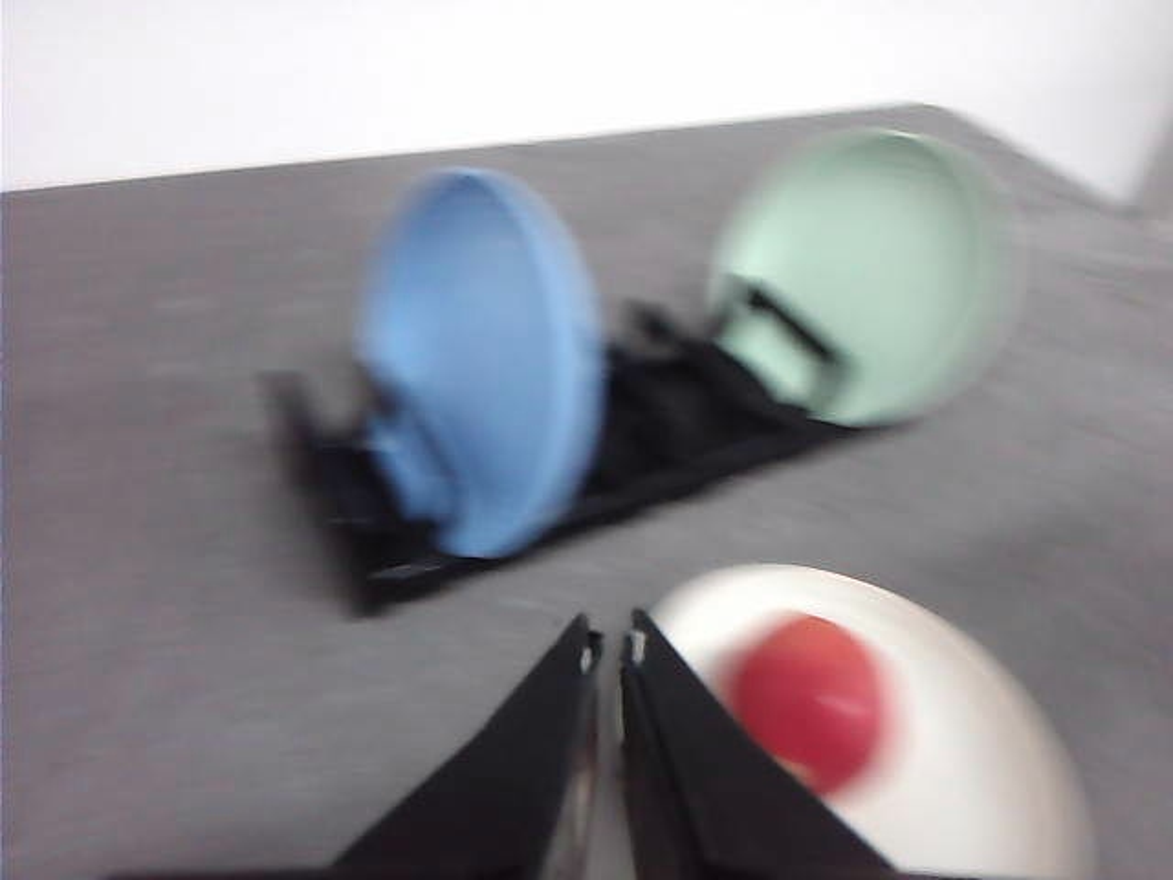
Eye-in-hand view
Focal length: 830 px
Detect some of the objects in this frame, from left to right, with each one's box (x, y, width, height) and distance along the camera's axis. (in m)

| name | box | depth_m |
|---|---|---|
| blue plate | [357, 169, 248, 388] | 0.457 |
| white plate | [652, 565, 442, 313] | 0.411 |
| light green plate | [709, 130, 303, 295] | 0.585 |
| red ball | [729, 616, 156, 180] | 0.358 |

